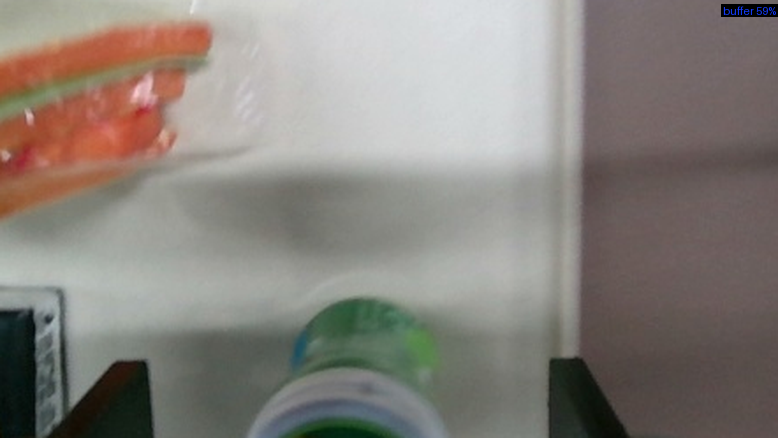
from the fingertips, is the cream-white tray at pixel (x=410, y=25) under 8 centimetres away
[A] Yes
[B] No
[B]

